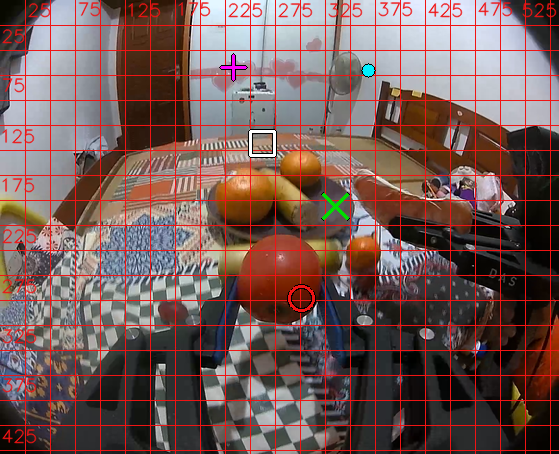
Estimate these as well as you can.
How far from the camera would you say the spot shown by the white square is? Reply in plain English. 1144 mm.
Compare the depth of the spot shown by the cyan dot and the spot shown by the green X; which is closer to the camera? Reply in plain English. The spot shown by the green X, by the look of it.
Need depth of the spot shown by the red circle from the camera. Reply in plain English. Close to 98 mm.
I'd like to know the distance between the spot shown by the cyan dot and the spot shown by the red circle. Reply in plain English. Approximately 2118 mm.
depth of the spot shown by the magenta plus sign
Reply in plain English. That's 1582 mm.
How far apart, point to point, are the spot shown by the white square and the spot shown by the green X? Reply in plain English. My estimate is 977 mm.
